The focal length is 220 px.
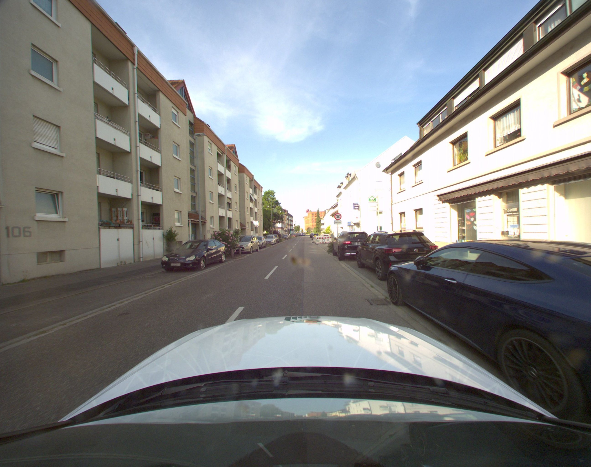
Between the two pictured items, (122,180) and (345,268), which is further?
(122,180)

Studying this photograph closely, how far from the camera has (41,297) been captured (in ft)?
19.9

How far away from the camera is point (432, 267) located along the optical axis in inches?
136

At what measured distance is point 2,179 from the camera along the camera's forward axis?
759 cm

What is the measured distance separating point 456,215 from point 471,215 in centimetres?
103

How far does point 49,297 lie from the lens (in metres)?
6.09

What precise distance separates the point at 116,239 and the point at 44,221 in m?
3.50

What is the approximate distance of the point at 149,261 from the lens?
13858 millimetres

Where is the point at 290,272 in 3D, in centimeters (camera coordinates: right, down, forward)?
(-36, 155, 858)

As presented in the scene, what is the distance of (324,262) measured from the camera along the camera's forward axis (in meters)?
11.6

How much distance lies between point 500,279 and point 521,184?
8389 millimetres

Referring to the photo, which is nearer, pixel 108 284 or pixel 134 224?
pixel 108 284

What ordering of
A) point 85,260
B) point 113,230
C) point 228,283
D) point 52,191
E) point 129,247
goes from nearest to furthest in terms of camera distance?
point 228,283 → point 52,191 → point 85,260 → point 113,230 → point 129,247

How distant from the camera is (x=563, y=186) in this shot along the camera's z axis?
7179 mm

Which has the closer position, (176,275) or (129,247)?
(176,275)

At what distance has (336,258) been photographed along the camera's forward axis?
525 inches

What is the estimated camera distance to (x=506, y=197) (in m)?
9.20

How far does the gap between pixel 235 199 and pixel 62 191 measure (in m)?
24.6

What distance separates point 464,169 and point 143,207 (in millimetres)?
20073

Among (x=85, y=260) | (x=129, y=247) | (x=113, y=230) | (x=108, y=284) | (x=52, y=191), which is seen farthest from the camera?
(x=129, y=247)

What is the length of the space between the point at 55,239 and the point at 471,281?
45.4ft

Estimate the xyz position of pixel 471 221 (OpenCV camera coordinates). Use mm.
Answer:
(8610, -520, 11070)

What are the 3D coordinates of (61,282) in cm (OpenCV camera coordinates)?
(-859, 180, 798)
